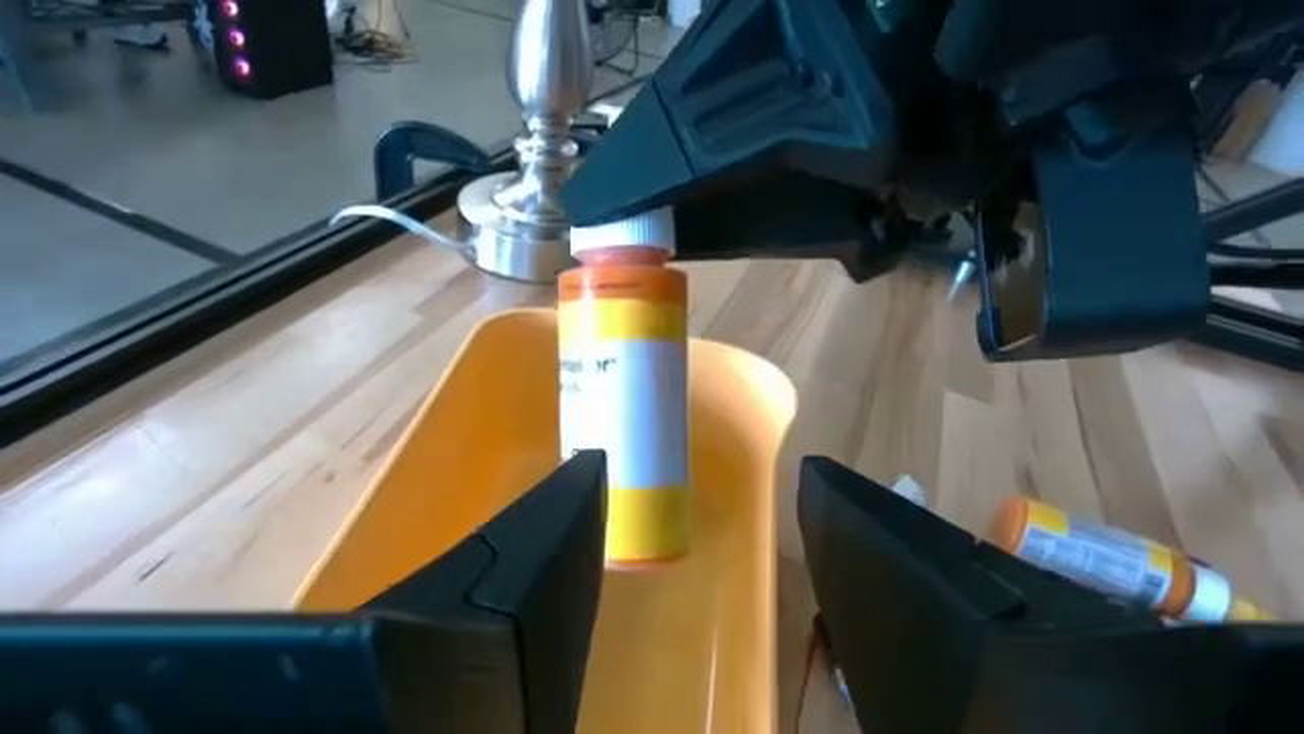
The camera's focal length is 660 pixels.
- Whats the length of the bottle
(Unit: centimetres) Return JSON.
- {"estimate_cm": 8.2}
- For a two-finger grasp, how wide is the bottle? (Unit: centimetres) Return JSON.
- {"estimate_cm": 3.2}
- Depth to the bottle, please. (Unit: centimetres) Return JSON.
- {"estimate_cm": 15.7}
